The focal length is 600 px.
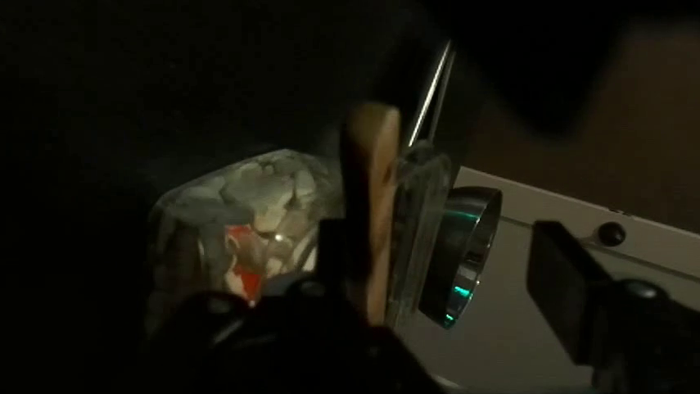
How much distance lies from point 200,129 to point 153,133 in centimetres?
2.3

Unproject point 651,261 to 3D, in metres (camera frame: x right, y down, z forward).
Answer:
(0.871, 0.187, 1.785)

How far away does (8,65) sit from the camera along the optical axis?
0.140m

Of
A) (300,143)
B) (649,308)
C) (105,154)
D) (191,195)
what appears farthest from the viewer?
(300,143)

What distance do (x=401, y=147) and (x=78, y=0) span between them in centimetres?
23.4

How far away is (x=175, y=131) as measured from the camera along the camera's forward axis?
20.2cm

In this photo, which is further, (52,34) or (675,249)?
(675,249)

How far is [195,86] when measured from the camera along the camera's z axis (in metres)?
0.205

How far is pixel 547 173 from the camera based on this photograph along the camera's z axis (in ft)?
6.336

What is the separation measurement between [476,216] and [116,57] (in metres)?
0.338

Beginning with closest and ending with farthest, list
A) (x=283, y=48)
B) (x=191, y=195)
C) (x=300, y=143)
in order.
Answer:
(x=191, y=195) → (x=283, y=48) → (x=300, y=143)

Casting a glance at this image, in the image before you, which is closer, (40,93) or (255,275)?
(40,93)

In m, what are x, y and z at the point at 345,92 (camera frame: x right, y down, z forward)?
(-0.003, -0.054, 0.313)

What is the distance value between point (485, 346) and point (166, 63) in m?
1.915

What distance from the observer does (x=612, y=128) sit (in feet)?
6.076

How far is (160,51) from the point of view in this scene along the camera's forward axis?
185mm

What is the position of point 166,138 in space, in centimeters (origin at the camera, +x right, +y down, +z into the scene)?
(-6.2, -2.0, 20.0)

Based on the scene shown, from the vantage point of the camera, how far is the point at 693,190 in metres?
1.763

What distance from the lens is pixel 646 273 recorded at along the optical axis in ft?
5.847

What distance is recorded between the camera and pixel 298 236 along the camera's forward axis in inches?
9.99

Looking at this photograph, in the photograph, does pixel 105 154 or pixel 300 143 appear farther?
pixel 300 143

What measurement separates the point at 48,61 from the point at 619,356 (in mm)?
143

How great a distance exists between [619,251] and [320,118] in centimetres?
172.6
